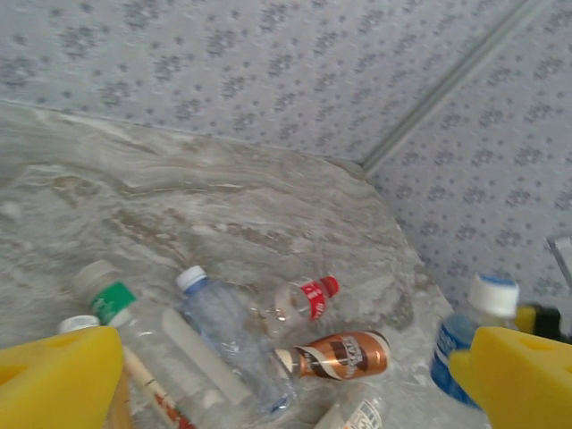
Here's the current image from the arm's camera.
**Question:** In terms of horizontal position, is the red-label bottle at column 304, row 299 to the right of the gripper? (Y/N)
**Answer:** Y

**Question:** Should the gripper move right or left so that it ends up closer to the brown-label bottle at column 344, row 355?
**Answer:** right

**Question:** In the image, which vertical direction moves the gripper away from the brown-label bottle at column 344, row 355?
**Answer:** up

